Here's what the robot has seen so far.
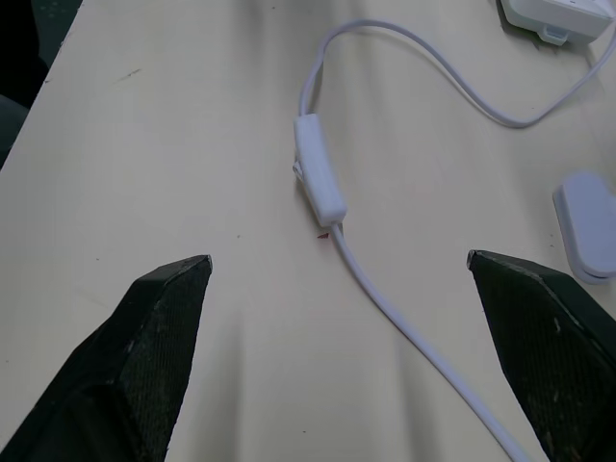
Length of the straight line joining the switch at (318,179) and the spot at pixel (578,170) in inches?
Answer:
8.4 inches
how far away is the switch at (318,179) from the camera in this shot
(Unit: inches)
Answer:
7.4 inches
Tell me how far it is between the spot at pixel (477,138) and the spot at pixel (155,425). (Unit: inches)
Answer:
10.6 inches
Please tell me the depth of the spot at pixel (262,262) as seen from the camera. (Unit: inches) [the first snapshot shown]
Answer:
7.6 inches
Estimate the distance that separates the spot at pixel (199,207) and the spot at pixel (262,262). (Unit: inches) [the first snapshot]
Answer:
1.7 inches
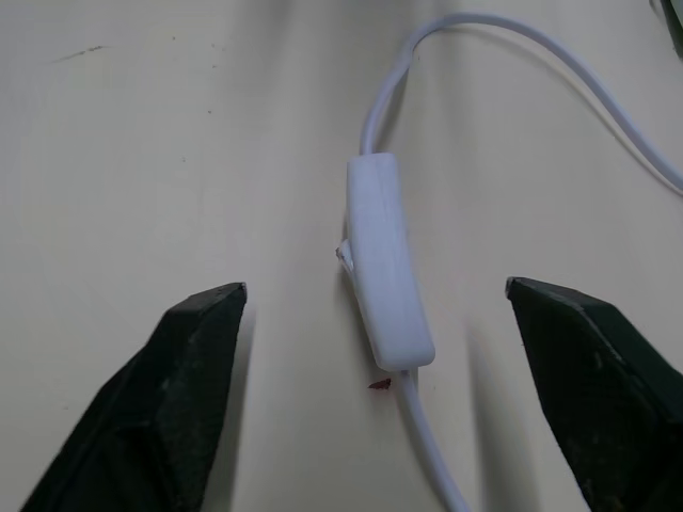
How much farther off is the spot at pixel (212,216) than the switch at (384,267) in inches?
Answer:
1.2 inches
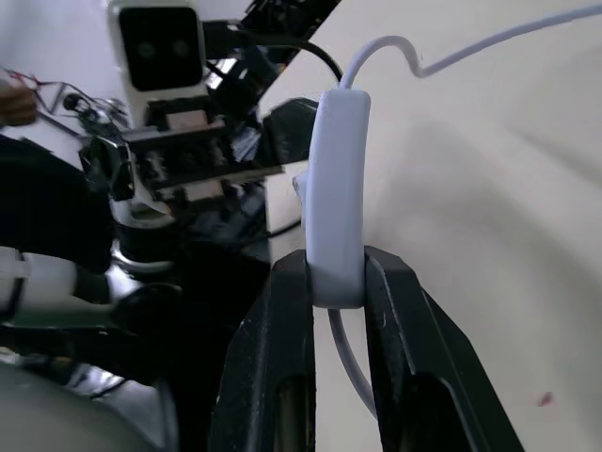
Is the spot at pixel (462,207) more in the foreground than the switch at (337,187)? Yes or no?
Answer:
no
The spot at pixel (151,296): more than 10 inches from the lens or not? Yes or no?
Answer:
yes
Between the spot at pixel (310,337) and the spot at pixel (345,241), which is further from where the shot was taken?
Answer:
the spot at pixel (345,241)
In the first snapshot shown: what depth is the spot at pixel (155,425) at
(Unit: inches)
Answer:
2.7 inches
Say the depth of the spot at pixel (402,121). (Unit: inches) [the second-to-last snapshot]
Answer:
6.7 inches
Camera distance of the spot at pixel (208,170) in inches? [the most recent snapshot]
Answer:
7.7 inches
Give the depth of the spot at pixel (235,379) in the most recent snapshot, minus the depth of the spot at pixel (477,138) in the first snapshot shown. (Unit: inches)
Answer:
-8.2 inches
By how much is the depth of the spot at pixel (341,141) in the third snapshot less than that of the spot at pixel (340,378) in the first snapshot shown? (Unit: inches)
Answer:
3.4 inches
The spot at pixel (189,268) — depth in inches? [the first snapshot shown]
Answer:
3.4 inches
